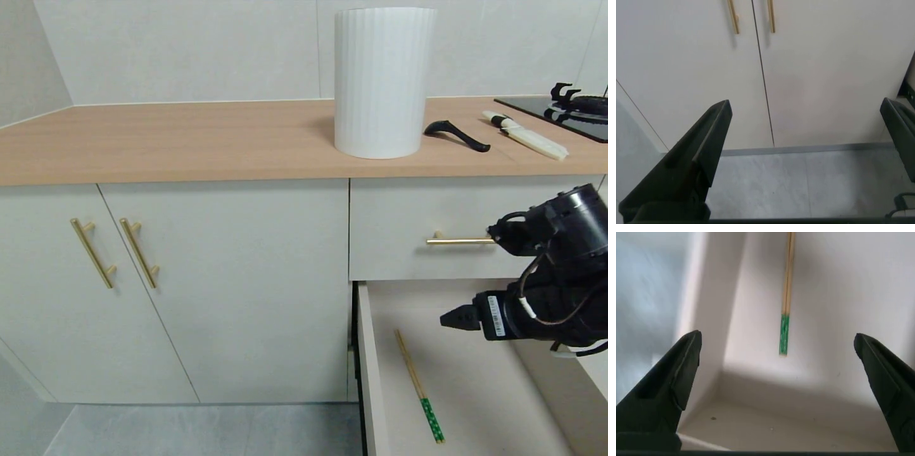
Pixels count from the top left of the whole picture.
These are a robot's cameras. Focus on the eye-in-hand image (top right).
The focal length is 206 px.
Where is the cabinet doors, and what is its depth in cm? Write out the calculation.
Location: (830, 68)
Endpoints: (765, 73), (904, 73)
Span in pixels = 904 - 765 = 139 px
Real span ≈ 39.8 cm
Distance from the camera = focal length · real span / span in pixels = 206 · 39.8 / 139 = 59.0 cm
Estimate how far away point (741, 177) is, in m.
0.795
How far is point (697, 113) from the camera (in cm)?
62.9
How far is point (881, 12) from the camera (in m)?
0.464
